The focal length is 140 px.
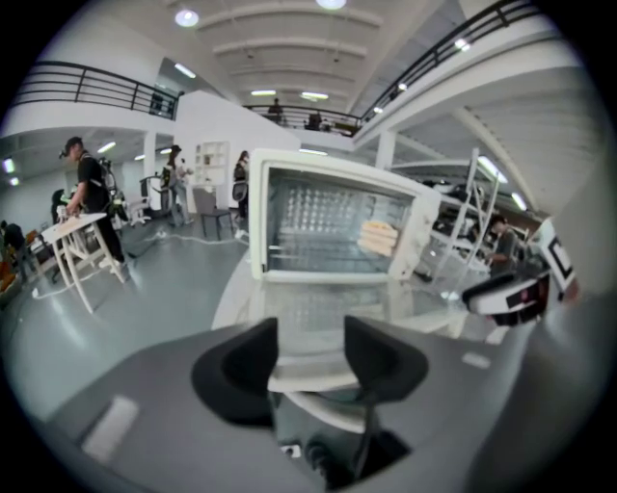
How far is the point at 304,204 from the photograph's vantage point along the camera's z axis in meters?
0.498

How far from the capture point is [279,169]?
23.3 cm

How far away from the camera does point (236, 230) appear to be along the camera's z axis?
2459mm

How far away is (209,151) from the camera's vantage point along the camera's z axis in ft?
9.760

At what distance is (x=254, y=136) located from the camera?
300.0 cm

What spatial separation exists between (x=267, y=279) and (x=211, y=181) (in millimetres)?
4391

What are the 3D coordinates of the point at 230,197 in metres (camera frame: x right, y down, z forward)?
(-2.143, -1.360, 3.572)

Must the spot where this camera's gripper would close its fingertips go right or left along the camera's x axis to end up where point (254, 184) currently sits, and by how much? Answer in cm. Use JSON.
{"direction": "left", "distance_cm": 9.7}

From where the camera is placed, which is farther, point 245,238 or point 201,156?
point 201,156

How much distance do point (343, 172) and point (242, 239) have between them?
7.479 feet

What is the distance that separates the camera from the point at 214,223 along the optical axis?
265.6cm

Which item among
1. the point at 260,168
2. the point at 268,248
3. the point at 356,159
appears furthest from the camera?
the point at 356,159

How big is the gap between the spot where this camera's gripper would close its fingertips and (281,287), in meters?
0.196

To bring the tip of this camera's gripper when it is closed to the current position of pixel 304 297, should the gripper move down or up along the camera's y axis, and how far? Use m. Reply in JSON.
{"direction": "down", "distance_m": 0.045}

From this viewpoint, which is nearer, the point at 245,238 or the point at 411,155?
the point at 245,238

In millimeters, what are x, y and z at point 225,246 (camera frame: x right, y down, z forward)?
(-1248, -21, 1975)

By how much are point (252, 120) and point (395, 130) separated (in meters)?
3.341

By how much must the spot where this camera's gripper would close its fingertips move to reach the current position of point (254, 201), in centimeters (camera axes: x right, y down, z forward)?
(-10.0, -13.0, 11.7)

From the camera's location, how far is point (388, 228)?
12.57 inches

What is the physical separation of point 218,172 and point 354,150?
432.5cm

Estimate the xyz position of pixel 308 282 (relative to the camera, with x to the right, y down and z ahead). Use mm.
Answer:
(-1, 78, 314)

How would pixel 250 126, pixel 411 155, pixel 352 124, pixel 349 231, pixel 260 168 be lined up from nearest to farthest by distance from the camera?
pixel 260 168 < pixel 349 231 < pixel 250 126 < pixel 411 155 < pixel 352 124

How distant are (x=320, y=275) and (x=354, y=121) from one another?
619.7 centimetres

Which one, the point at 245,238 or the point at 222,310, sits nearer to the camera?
the point at 222,310

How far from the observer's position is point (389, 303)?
0.943 feet

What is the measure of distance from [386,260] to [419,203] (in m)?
0.171

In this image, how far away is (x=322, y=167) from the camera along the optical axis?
0.224 metres
